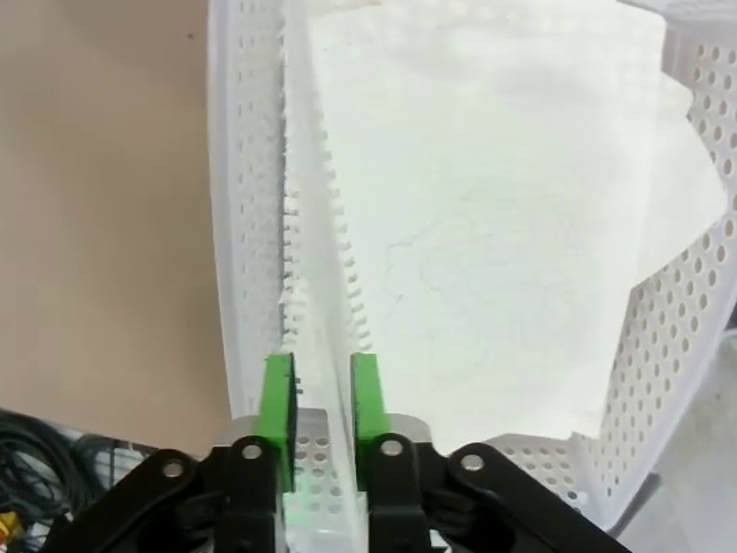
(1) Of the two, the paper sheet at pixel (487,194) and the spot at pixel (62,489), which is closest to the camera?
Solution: The closer one is the paper sheet at pixel (487,194).
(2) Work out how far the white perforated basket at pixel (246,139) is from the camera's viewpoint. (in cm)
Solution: The depth is 16.9 centimetres.
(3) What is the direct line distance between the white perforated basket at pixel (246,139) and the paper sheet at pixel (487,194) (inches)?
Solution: It's about 4.4 inches.
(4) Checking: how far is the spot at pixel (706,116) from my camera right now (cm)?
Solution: Close to 18.2 centimetres.
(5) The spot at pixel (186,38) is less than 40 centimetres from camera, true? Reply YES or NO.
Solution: YES.
